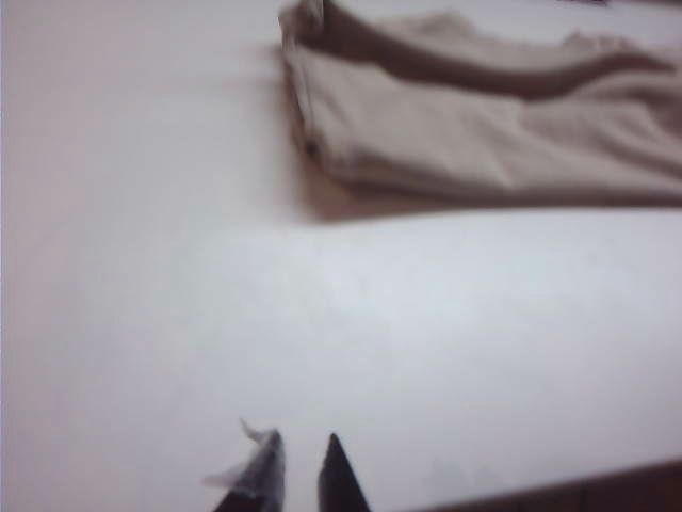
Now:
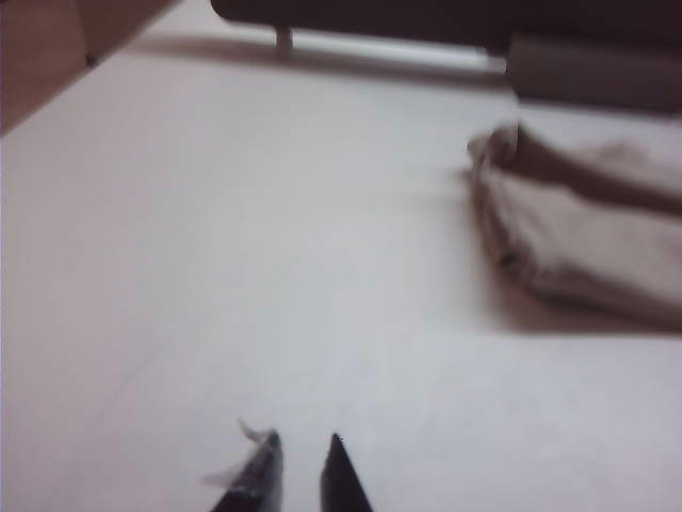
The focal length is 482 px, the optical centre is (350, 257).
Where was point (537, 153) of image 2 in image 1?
[348, 26]
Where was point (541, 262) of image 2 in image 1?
[334, 151]
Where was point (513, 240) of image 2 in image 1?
[307, 129]
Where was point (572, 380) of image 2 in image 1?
[366, 265]
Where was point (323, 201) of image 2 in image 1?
[105, 89]
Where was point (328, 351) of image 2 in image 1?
[103, 267]
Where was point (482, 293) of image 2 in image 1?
[286, 187]
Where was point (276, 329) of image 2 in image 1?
[37, 249]
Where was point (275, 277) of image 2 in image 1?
[38, 188]
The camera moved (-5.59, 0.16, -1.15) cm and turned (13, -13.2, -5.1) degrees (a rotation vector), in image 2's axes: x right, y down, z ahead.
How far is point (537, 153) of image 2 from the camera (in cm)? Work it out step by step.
In image 1: (348, 26)
Lens distortion: small
With the camera's turn undone = (348, 26) rotated by (-13, 13.2, 5.1) degrees = (472, 150)
Parallax in x = 472 - 537 = -65 px
Pixels from centre = 472 - 350 = 122 px
Depth = (focal length · move right - pixels from centre · move ahead) / parallax = (482 · (-5.59) - 122 · (-1.15)) / (-65) = (-2694.38 - (-140.3)) / (-65) = -2554.08 / (-65) = 39.3 cm
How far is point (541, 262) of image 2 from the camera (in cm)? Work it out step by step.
In image 1: (334, 151)
Lens distortion: small
With the camera's turn undone = (334, 151) rotated by (-13, 13.2, 5.1) degrees = (450, 265)
Parallax in x = 450 - 541 = -91 px
Pixels from centre = 450 - 350 = 100 px
Depth = (focal length · move right - pixels from centre · move ahead) / parallax = (482 · (-5.59) - 100 · (-1.15)) / (-91) = (-2694.38 - (-115)) / (-91) = -2579.38 / (-91) = 28.3 cm
